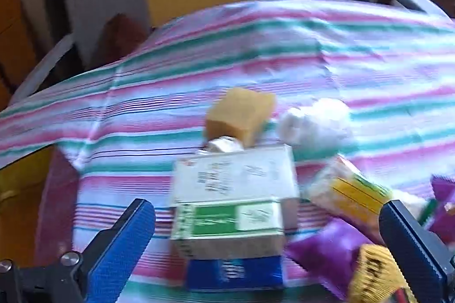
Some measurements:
<question>Someone wants to drag the blue packet to the purple wrapper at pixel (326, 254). Do they drag it right or left in the picture?</question>
<answer>right</answer>
<question>Is the purple wrapper to the left or right of the yellow sponge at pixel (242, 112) in the image?</question>
<answer>right</answer>
<question>On the screen, to get to the yellow sponge, which vertical direction does the purple wrapper need to take?</question>
<answer>up</answer>
<question>Which is it for the yellow sponge to reach the purple wrapper: farther from the camera, or closer to it?</question>
<answer>closer</answer>
<question>In this wrist-camera image, is the yellow sponge farther from the camera than the blue packet or closer to it?</question>
<answer>farther</answer>
